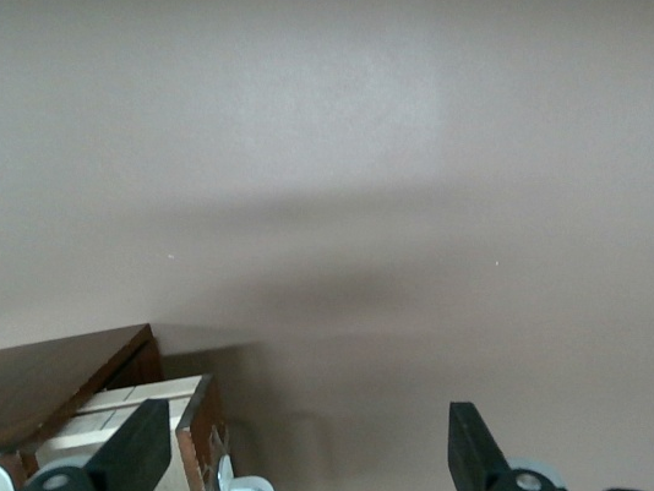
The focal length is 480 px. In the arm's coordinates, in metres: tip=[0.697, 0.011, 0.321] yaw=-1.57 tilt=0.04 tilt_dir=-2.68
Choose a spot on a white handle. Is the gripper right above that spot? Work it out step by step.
White handle: pixel (234, 489)
Going straight down, the gripper lands at: (320, 220)
Offset right in the picture ≈ -0.065 m
Offset up in the picture ≈ -0.175 m
Picture right, in the arm's axes = (cos(yaw), sin(yaw)) = (cos(-1.57), sin(-1.57)) = (0.001, -1.000)
Picture up, in the arm's axes = (-sin(yaw), cos(yaw)) = (1.000, 0.001)
Move = offset right · picture right + offset up · picture up = -0.065 · (0.001, -1.000) + (-0.175) · (1.000, 0.001) = (-0.175, 0.065) m
New position = tip + move = (0.697, 0.011) + (-0.175, 0.065) = (0.522, 0.076) m
Length of the move = √((-0.175)² + 0.065²) = 0.187 m
Lined up (within 0.02 m)? 0.187 ≥ 0.02, so no
